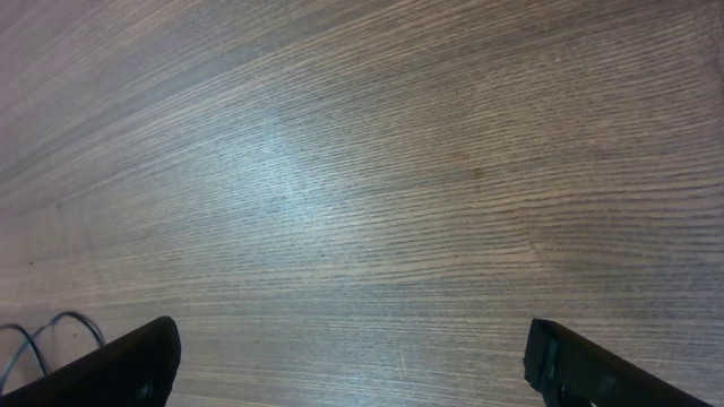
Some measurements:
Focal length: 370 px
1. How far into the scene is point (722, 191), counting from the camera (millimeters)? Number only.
147
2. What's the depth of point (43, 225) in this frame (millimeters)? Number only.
363
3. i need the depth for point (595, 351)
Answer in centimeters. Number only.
7.4
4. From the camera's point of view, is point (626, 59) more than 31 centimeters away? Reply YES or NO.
NO
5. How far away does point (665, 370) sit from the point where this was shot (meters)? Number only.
0.160
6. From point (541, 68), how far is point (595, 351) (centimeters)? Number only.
14.0
